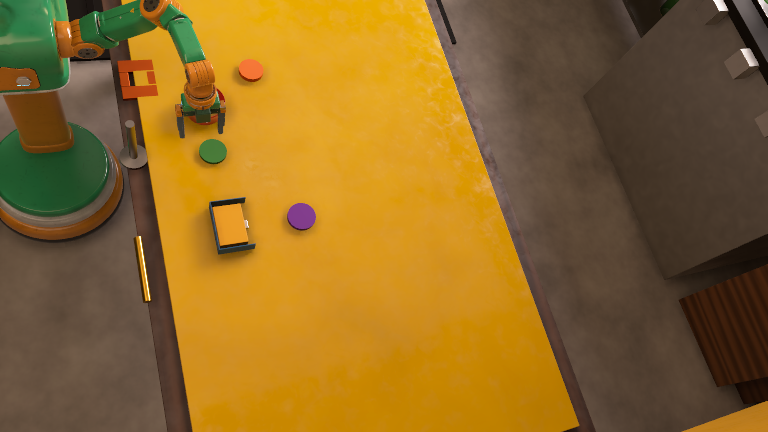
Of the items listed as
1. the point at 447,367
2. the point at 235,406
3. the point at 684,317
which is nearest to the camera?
the point at 235,406

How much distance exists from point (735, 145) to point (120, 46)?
87.31 inches

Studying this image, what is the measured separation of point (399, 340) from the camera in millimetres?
1572

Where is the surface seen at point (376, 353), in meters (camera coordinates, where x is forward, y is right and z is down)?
(1.541, -0.019, 0.340)

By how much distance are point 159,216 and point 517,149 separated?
72.71 inches

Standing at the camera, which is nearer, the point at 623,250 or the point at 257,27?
the point at 257,27

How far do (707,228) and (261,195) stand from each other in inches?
76.25

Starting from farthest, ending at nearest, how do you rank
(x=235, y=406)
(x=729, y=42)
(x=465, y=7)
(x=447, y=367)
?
(x=465, y=7), (x=729, y=42), (x=447, y=367), (x=235, y=406)

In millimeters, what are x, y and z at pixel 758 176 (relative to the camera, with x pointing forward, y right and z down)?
(2354, 1416, -149)

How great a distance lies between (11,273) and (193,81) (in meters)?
1.231

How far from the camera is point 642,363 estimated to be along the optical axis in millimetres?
2642

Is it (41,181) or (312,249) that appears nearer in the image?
(312,249)

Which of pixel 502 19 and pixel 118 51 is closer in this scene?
pixel 118 51

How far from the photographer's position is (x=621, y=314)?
271.1 cm

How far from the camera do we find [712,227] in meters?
2.574

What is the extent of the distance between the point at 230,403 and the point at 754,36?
2.198 m

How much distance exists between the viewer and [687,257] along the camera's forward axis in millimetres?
2714

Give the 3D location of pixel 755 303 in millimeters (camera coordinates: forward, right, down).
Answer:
(2475, 1477, 348)

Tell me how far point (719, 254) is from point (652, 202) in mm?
395

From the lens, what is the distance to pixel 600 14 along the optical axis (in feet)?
11.400

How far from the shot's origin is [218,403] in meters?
1.389

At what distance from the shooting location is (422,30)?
201.6 cm

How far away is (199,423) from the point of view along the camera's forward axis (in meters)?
1.362
